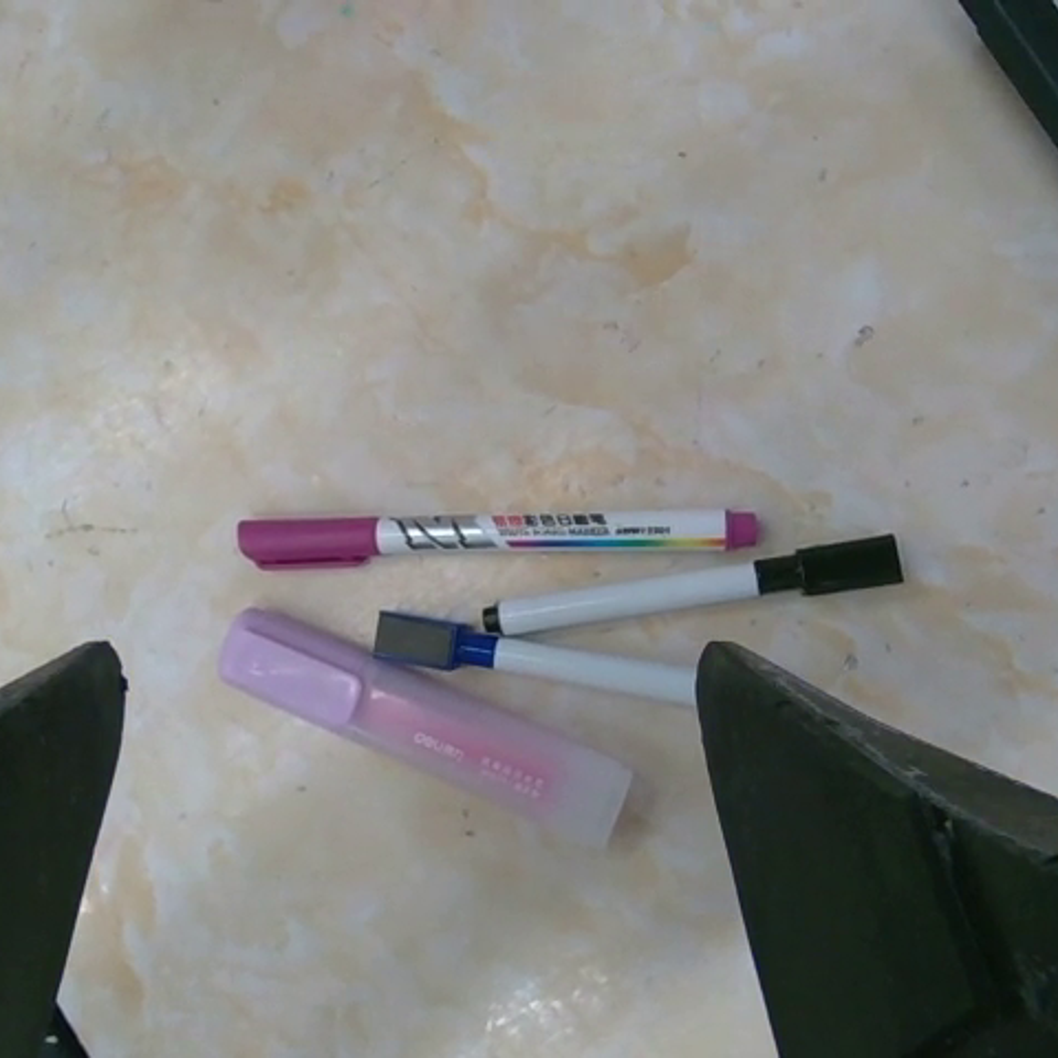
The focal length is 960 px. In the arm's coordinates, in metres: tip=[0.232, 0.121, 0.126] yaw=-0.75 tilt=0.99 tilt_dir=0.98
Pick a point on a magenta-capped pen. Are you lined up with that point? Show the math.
Magenta-capped pen: pixel (281, 541)
Spot straight below the gripper: (512, 654)
Offset right in the image ≈ -0.065 m
Offset up in the image ≈ 0.032 m
Image right, in the arm's axes = (cos(yaw), sin(yaw)) = (cos(-0.75), sin(-0.75)) = (0.732, -0.682)
Image up, in the arm's axes = (-sin(yaw), cos(yaw)) = (0.682, 0.732)
Move = offset right × image right + offset up × image up = -0.065 × (0.732, -0.682) + 0.032 × (0.682, 0.732) = (-0.026, 0.068) m
Goal = tip + move = (0.232, 0.121) + (-0.026, 0.068) = (0.206, 0.189) m
Distance to move = √((-0.026)² + 0.068²) = 0.073 m
Lined up (within 0.02 m)? 0.073 ≥ 0.02, so no
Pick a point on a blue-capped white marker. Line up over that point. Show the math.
Blue-capped white marker: pixel (417, 640)
Spot straight below the gripper: (512, 654)
Offset right in the image ≈ -0.025 m
Offset up in the image ≈ 0.004 m
Image right, in the arm's axes = (cos(yaw), sin(yaw)) = (cos(-0.75), sin(-0.75)) = (0.732, -0.682)
Image up, in the arm's axes = (-sin(yaw), cos(yaw)) = (0.682, 0.732)
Move = offset right × image right + offset up × image up = -0.025 × (0.732, -0.682) + 0.004 × (0.682, 0.732) = (-0.016, 0.020) m
Goal = tip + move = (0.232, 0.121) + (-0.016, 0.020) = (0.216, 0.141) m
Distance to move = √((-0.016)² + 0.020²) = 0.026 m
Lined up already (within 0.02 m)? 0.026 ≥ 0.02, so no
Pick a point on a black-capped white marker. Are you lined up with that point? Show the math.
Black-capped white marker: pixel (858, 563)
Spot straight below the gripper: (512, 654)
Offset right in the image ≈ 0.086 m
Offset up in the image ≈ 0.023 m
Image right, in the arm's axes = (cos(yaw), sin(yaw)) = (cos(-0.75), sin(-0.75)) = (0.732, -0.682)
Image up, in the arm's axes = (-sin(yaw), cos(yaw)) = (0.682, 0.732)
Move = offset right × image right + offset up × image up = 0.086 × (0.732, -0.682) + 0.023 × (0.682, 0.732) = (0.079, -0.042) m
Goal = tip + move = (0.232, 0.121) + (0.079, -0.042) = (0.311, 0.079) m
Distance to move = √(0.079² + (-0.042)²) = 0.089 m
Lined up (within 0.02 m)? 0.089 ≥ 0.02, so no
